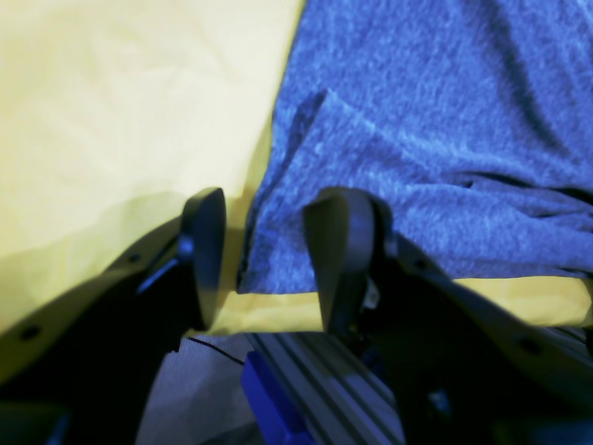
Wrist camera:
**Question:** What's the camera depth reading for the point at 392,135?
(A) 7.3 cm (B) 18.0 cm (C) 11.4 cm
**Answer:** B

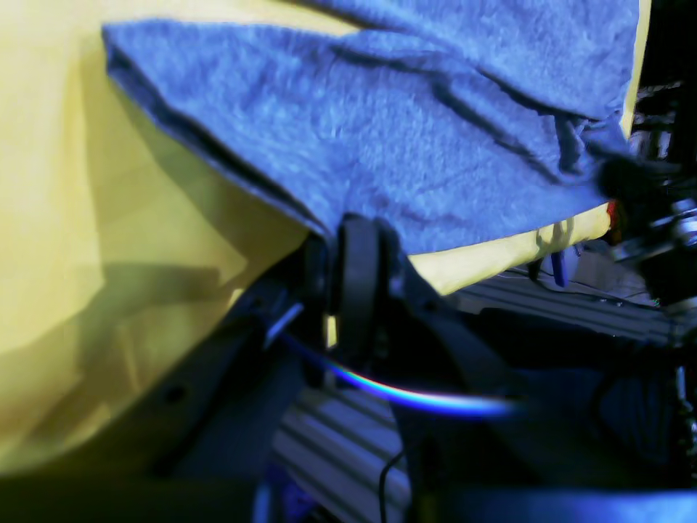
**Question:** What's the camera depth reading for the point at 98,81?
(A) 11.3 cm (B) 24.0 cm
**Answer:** A

